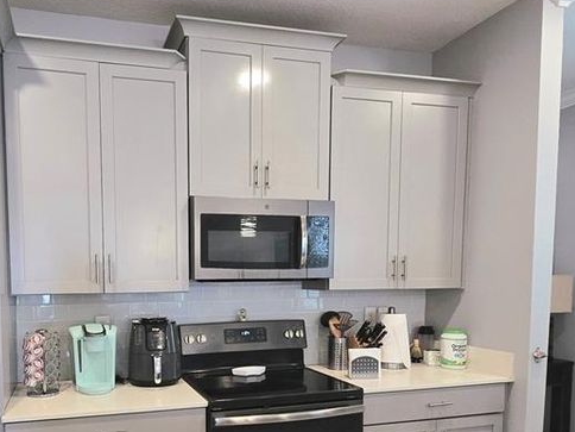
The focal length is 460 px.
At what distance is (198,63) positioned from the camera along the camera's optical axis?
2332 mm

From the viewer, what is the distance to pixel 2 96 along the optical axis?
1944 mm

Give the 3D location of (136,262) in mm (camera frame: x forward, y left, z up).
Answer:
(2121, 745, -226)

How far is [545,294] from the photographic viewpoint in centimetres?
256

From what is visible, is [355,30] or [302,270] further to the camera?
[355,30]

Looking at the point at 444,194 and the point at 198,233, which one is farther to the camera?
the point at 444,194

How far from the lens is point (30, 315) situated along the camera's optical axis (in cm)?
205

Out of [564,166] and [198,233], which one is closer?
[198,233]

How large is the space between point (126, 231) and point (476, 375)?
1988 mm

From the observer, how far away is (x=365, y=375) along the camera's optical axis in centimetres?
243

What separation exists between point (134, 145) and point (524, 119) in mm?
1942

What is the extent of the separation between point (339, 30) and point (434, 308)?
5.79ft

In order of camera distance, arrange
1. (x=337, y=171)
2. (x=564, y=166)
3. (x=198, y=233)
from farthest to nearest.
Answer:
(x=564, y=166)
(x=337, y=171)
(x=198, y=233)

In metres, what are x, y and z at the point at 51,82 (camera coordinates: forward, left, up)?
(2.03, 1.08, 0.60)

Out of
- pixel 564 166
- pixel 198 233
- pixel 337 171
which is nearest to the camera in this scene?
pixel 198 233

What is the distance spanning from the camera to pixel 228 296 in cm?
257

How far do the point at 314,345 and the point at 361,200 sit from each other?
2.90 ft

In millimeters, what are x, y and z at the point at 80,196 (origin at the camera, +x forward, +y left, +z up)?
(2030, 976, 91)

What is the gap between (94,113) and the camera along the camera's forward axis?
2.10 metres

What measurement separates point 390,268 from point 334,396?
92cm

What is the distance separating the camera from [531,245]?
256 cm

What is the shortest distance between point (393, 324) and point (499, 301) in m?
0.53

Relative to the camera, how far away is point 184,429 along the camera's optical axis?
1.79 meters
